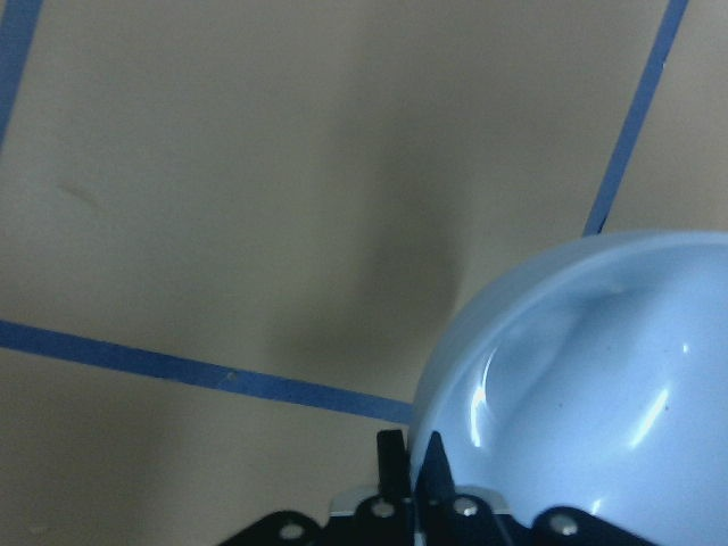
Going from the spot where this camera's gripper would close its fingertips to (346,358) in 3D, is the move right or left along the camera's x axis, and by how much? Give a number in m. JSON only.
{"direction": "left", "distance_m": 0.021}

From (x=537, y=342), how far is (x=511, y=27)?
0.130 metres

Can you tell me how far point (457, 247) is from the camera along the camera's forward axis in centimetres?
23.0

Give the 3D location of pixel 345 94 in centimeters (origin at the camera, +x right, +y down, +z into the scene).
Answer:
(-0.8, -7.0, 20.6)

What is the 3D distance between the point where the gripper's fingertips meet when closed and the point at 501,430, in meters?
0.058

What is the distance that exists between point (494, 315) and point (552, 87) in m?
0.110

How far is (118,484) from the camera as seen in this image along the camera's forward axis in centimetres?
20.8

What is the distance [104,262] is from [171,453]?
0.264 feet

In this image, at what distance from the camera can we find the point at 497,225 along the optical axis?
234 mm

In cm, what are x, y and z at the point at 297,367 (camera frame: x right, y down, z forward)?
(-2.9, 3.9, 22.0)

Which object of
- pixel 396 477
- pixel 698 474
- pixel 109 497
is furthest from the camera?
pixel 109 497

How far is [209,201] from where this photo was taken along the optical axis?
0.199 m

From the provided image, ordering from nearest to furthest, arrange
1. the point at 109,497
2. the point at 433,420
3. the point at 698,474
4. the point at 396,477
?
the point at 396,477
the point at 433,420
the point at 698,474
the point at 109,497

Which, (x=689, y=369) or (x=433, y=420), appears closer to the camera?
(x=433, y=420)

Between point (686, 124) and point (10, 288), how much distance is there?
0.973 ft

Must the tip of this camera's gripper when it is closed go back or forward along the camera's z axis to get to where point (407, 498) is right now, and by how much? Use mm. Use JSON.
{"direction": "back", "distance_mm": 40}

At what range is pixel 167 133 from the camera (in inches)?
7.50

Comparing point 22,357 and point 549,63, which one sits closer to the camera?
point 22,357

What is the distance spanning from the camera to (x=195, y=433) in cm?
21.3

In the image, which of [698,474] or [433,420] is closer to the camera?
[433,420]

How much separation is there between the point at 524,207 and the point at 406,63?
0.081 metres

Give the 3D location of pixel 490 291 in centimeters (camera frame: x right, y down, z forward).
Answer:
(5.1, 0.7, 21.6)

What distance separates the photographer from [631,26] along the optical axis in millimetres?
235

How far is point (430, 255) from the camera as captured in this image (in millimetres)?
227

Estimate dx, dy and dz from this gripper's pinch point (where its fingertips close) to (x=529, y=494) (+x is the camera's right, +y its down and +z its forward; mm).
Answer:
(50, 26, 41)

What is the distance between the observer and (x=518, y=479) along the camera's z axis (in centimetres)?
20.1

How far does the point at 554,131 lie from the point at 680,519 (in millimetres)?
160
